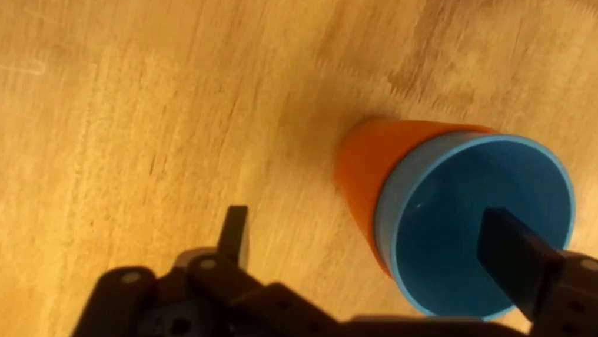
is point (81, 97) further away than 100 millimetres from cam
yes
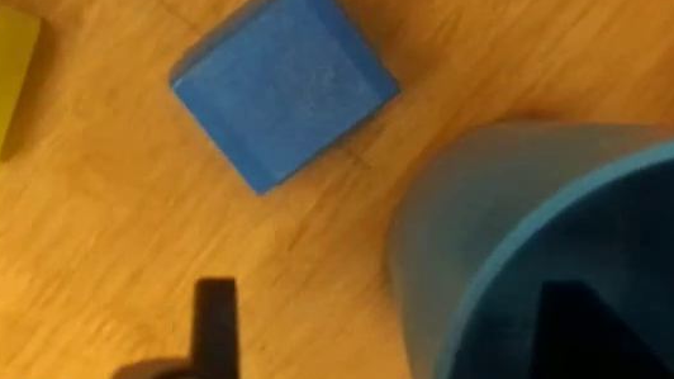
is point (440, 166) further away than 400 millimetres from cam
no
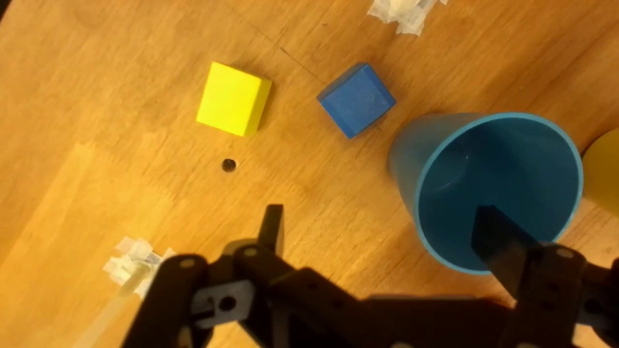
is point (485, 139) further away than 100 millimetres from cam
yes
